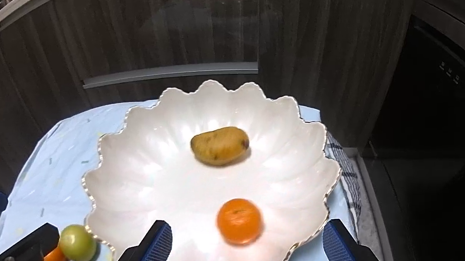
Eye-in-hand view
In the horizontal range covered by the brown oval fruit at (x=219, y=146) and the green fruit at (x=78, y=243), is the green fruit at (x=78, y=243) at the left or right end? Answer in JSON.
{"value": "left"}
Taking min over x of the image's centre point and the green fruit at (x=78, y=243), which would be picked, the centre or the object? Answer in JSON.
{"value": "the object"}
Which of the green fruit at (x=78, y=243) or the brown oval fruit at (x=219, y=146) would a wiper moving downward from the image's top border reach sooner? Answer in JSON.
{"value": "the brown oval fruit"}
